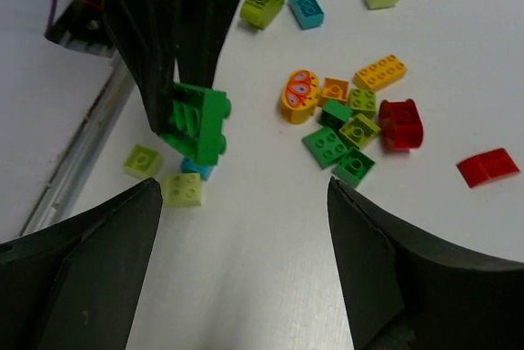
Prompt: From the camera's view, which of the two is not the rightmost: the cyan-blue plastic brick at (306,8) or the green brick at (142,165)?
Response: the green brick

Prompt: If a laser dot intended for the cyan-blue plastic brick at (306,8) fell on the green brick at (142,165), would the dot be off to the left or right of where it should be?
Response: left

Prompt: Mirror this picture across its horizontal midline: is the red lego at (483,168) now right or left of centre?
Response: right

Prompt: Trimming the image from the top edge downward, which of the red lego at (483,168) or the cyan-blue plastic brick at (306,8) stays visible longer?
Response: the red lego

